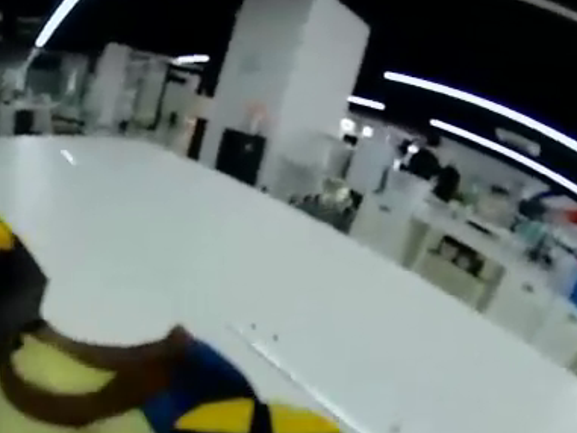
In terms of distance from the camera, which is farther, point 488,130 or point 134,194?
point 488,130

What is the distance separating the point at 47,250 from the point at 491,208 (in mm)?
5958

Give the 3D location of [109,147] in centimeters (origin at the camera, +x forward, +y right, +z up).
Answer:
(132.5, -83.7, 35.2)

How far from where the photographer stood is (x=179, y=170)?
4.043ft

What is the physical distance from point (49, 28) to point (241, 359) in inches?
246.64

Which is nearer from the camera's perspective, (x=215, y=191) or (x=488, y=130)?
(x=215, y=191)

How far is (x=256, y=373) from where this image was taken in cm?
33.9

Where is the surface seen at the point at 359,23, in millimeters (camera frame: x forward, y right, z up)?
(2919, 806, 2087)

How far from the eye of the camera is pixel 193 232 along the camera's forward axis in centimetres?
67.5

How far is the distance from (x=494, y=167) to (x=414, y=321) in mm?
6231

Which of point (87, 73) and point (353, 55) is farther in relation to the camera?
point (87, 73)

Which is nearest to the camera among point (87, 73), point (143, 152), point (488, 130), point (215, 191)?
point (215, 191)

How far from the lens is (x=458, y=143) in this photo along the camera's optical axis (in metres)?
5.684

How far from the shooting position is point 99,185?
78.7 cm

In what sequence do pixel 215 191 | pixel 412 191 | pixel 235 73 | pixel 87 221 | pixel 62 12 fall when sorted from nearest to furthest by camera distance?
pixel 87 221, pixel 215 191, pixel 412 191, pixel 235 73, pixel 62 12

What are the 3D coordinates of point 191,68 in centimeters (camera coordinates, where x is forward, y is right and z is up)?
(560.9, -181.8, 297.1)

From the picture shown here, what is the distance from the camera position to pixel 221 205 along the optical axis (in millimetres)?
922

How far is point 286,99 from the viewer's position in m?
2.643

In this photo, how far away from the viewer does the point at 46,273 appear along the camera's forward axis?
1.198 ft

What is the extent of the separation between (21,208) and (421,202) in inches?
93.85

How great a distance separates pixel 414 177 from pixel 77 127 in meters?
5.321

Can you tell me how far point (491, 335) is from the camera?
630 mm

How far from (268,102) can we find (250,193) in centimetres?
178.4
